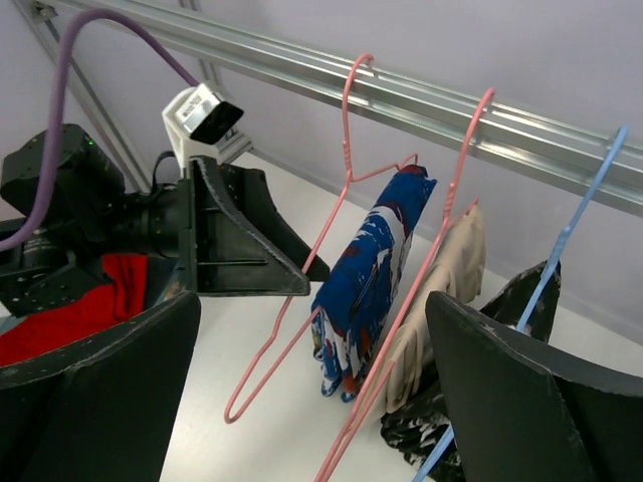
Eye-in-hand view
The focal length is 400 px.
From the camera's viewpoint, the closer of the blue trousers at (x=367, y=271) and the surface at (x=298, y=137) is the blue trousers at (x=367, y=271).
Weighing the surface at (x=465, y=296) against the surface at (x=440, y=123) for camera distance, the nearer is the surface at (x=440, y=123).
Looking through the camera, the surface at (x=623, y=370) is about 62.0 centimeters away.
